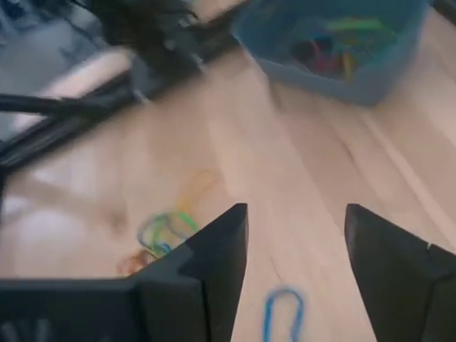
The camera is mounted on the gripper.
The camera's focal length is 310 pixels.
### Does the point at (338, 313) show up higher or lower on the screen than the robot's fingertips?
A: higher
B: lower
B: lower

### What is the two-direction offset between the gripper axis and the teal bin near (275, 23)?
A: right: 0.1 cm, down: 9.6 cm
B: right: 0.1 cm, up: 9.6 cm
B: right: 0.1 cm, up: 9.6 cm

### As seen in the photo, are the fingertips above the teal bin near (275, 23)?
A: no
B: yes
A: no

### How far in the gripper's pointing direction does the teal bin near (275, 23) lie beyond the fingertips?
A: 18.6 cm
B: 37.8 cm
B: 37.8 cm

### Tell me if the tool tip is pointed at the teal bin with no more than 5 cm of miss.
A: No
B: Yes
A: No

